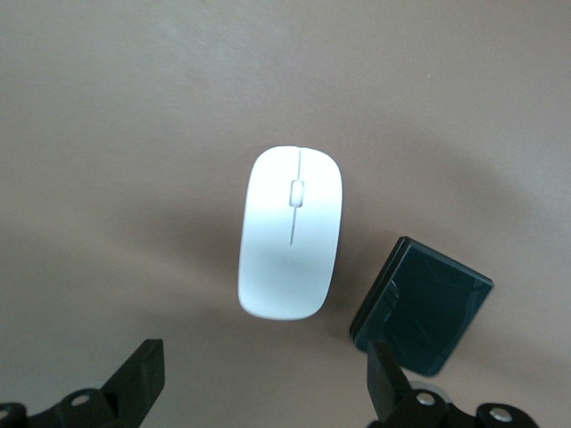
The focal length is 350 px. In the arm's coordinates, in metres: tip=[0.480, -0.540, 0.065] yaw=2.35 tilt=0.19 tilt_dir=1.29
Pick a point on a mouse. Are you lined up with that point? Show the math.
Mouse: at (292, 232)
Where the gripper would land: (263, 295)
Error right in the picture: about 0.019 m
Error up in the picture: about 0.040 m
Picture right, in the arm's axes = (cos(yaw), sin(yaw)) = (cos(2.35), sin(2.35)) = (-0.703, 0.711)
Picture up, in the arm's axes = (-sin(yaw), cos(yaw)) = (-0.711, -0.703)
Move = error right * picture right + error up * picture up = 0.019 * (-0.703, 0.711) + 0.040 * (-0.711, -0.703) = (-0.042, -0.015) m
Goal = tip + move = (0.480, -0.540) + (-0.042, -0.015) = (0.438, -0.555) m
Distance to move = sqrt((-0.042)^2 + (-0.015)^2) = 0.045 m
Lined up (within 0.02 m)? 0.045 >= 0.02, so no
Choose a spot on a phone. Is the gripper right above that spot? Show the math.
Phone: at (421, 305)
Where the gripper would land: (263, 295)
Error right in the picture: about 0.108 m
Error up in the picture: about -0.020 m
Picture right, in the arm's axes = (cos(yaw), sin(yaw)) = (cos(2.35), sin(2.35)) = (-0.703, 0.711)
Picture up, in the arm's axes = (-sin(yaw), cos(yaw)) = (-0.711, -0.703)
Move = error right * picture right + error up * picture up = 0.108 * (-0.703, 0.711) + (-0.020) * (-0.711, -0.703) = (-0.062, 0.091) m
Goal = tip + move = (0.480, -0.540) + (-0.062, 0.091) = (0.418, -0.449) m
Distance to move = sqrt((-0.062)^2 + 0.091^2) = 0.110 m
Lined up (within 0.02 m)? 0.110 >= 0.02, so no
